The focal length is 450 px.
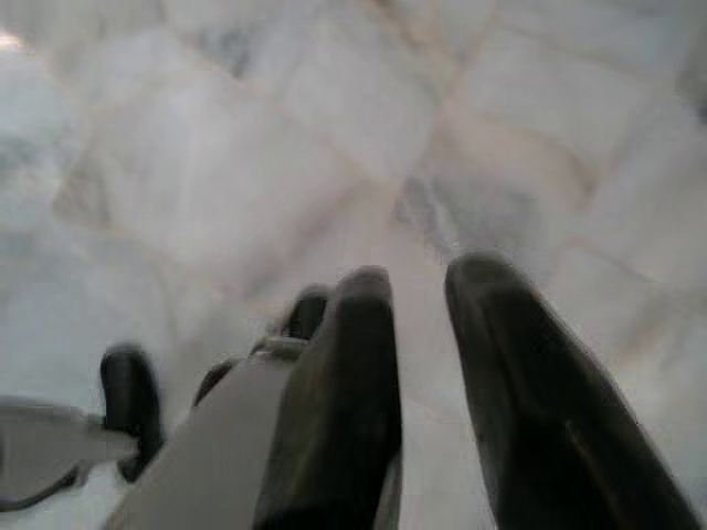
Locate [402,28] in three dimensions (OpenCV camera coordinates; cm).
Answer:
(7.7, -34.3, 66.5)

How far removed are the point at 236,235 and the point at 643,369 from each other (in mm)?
632

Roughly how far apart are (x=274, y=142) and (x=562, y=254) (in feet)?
1.50

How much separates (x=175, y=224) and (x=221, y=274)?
0.10 m

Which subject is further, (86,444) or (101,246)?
(101,246)

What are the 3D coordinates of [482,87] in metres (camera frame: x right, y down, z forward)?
(0.196, -0.253, 0.663)

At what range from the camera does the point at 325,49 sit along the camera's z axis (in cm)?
66.4

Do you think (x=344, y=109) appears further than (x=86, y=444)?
Yes

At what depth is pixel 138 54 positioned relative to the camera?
26.28 inches

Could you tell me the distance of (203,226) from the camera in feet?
2.15

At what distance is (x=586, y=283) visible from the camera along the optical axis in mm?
655

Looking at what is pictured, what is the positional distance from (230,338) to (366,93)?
412 mm

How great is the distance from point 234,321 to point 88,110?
0.38m

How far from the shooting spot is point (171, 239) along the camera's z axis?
0.65 meters

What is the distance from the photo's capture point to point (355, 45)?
2.178 feet

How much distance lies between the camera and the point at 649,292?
658mm

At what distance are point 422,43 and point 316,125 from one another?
0.20 meters

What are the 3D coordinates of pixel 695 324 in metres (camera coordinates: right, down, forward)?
(0.512, 0.100, 0.657)

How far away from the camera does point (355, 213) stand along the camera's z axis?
2.148ft

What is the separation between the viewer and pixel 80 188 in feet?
2.16
